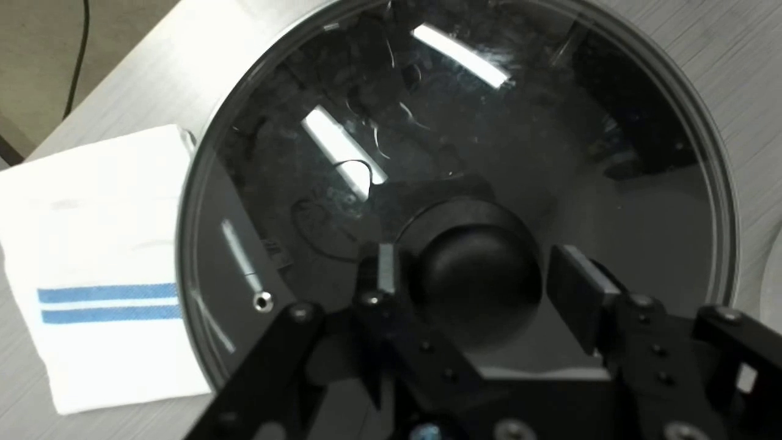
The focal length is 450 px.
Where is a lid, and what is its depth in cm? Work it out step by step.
Pixel: (419, 102)
Edge pixels: (183, 197), (726, 173)
Apparent size = sqrt((726 - 183)**2 + (197 - 173)**2) = 544 px
Actual size ~ 24.7 cm
Depth = focal length * actual size / apparent size = 450 * 24.7 / 544 = 20.4 cm
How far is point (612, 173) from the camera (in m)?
0.21
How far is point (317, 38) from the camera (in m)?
0.20
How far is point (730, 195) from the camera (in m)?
0.20
